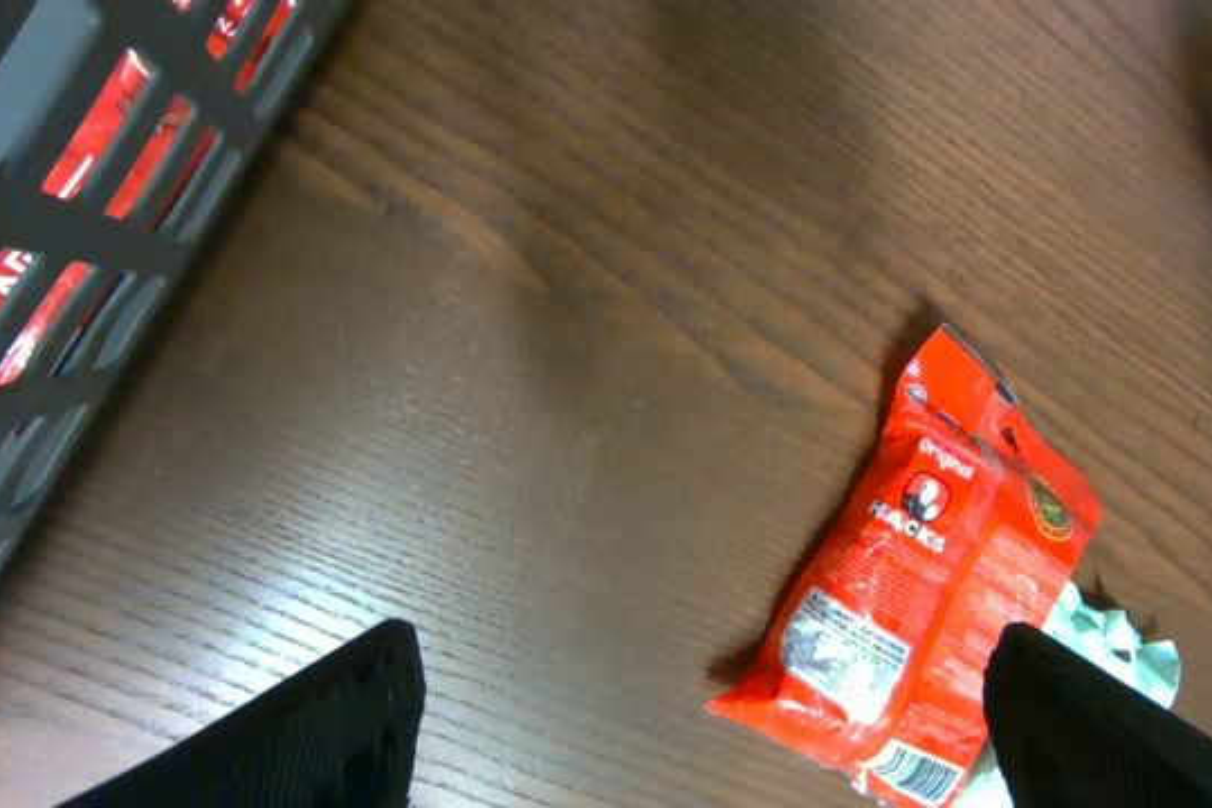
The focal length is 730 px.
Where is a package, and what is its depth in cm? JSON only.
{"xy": [117, 97], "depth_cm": 11.5}
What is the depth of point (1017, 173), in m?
0.304
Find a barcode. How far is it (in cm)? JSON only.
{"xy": [910, 770], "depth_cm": 26.9}
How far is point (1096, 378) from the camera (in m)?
0.319
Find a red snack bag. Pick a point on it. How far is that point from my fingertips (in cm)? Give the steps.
Where the fingertips would meet: pixel (692, 663), depth ≈ 9.5 cm
Red snack bag: pixel (966, 528), depth ≈ 26.4 cm
Forward = object depth − fingertip depth = 26.4 − 9.5 = 16.9 cm
Right of the fingertips ≈ 9.8 cm
Down from the fingertips ≈ 1.1 cm
Straight-line distance = √(forward² + right² + down²) = √(16.9² + 9.8² + 1.1²) = 19.6 cm
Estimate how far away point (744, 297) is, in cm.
27.4
